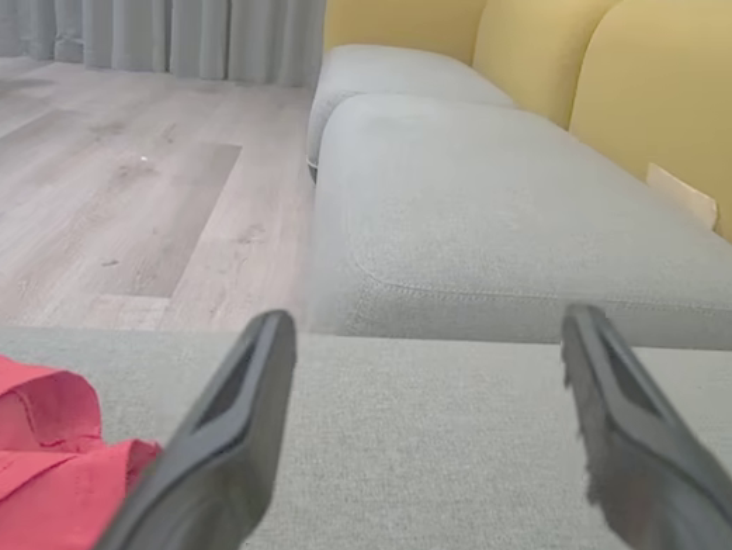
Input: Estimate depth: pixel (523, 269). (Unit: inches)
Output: ~28.6in
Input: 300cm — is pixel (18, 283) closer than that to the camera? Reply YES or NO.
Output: YES
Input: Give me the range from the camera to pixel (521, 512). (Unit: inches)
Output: ~12.9in
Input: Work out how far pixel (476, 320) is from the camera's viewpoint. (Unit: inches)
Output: ~27.2in
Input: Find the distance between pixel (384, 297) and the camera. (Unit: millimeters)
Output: ~698mm
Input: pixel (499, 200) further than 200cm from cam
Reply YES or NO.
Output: NO
